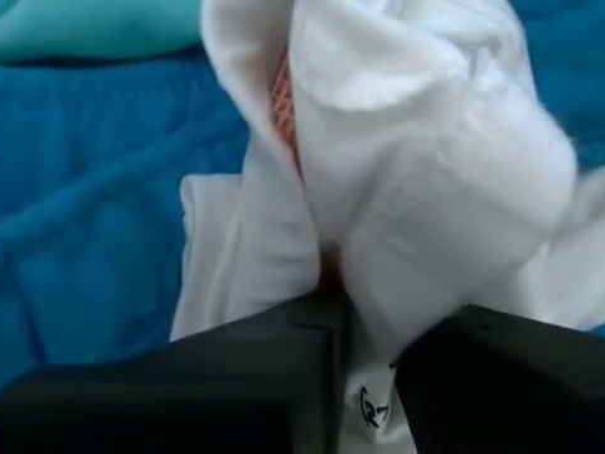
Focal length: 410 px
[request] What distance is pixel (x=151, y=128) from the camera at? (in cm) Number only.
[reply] 14.1
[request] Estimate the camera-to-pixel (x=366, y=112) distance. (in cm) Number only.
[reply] 8.1
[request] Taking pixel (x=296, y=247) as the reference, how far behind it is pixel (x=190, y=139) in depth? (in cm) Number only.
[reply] 4.9
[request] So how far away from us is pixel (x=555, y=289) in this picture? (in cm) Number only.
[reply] 13.2
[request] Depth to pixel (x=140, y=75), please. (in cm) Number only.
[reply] 14.1
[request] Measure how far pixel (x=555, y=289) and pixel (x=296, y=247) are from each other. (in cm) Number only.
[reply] 9.7
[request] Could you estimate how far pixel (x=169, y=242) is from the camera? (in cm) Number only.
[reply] 13.9
